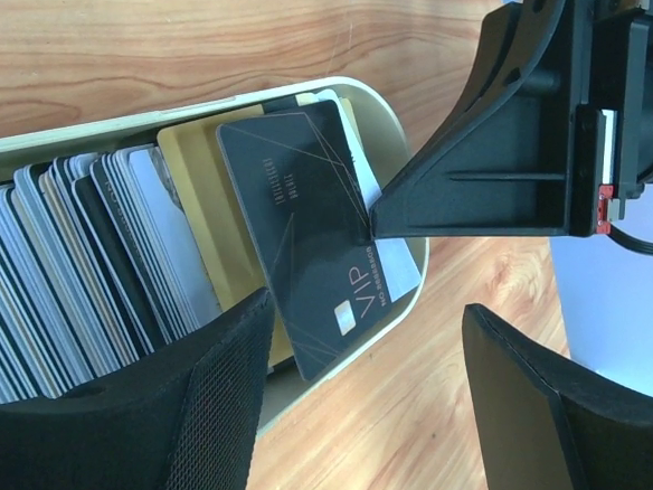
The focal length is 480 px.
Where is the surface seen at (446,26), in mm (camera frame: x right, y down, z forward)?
(80, -145, 315)

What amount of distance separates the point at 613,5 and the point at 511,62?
0.137 feet

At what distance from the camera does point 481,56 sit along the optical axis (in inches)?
8.40

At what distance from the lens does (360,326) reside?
18.0cm

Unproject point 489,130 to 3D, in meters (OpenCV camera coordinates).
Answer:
(0.065, -0.046, 0.187)

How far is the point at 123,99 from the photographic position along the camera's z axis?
0.565 ft

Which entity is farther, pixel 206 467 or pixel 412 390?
pixel 412 390

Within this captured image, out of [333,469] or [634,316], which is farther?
[634,316]

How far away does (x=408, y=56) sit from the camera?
28.5 centimetres

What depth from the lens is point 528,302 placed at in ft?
1.29

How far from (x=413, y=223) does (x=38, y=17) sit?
0.14 meters

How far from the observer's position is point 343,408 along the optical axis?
24.0 centimetres

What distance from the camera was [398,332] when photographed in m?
0.27

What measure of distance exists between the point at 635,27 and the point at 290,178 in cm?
14.2

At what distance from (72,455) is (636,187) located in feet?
0.68

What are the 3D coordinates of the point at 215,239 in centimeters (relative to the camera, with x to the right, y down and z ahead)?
(-3.4, -0.1, 15.2)

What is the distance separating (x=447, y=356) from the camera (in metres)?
0.30

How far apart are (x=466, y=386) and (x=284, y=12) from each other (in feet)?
0.82

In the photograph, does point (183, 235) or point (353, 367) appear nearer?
point (183, 235)

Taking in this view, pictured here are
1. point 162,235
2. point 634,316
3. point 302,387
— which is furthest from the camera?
point 634,316

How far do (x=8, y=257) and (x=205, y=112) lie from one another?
64 millimetres

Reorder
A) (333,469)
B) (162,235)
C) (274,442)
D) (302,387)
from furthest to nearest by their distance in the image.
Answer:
1. (333,469)
2. (274,442)
3. (302,387)
4. (162,235)

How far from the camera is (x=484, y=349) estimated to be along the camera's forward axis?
4.42 inches
